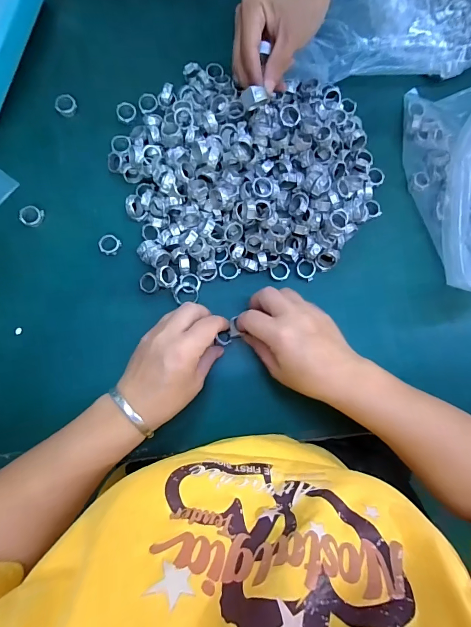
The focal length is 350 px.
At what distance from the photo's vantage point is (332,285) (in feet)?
1.289

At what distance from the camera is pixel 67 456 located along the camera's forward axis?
27.9 cm

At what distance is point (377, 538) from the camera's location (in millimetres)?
215

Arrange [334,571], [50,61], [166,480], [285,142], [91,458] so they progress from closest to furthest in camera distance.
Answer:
[334,571], [166,480], [91,458], [285,142], [50,61]

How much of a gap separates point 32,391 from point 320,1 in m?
0.475

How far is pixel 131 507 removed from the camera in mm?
208

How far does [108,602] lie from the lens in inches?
6.12

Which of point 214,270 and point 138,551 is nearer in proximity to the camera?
point 138,551

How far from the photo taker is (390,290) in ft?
1.311

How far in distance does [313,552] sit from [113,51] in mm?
554

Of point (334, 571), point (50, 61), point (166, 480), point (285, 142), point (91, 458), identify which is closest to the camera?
point (334, 571)

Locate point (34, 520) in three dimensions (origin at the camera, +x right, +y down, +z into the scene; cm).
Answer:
(-14.6, 15.1, 25.2)

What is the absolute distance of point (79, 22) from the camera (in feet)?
1.381

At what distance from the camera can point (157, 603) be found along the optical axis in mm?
161

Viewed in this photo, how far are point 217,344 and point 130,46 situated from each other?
0.396m

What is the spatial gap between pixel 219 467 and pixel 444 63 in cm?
52.4

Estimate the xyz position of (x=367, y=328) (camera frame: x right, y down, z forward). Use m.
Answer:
(0.151, 0.018, 0.397)

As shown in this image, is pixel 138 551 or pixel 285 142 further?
pixel 285 142

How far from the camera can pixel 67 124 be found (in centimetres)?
39.1

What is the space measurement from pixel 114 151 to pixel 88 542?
367mm

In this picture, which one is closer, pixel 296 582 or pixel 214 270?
pixel 296 582

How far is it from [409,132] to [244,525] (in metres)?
0.453

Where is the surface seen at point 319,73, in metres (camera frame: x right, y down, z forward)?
(0.097, -0.276, 0.398)
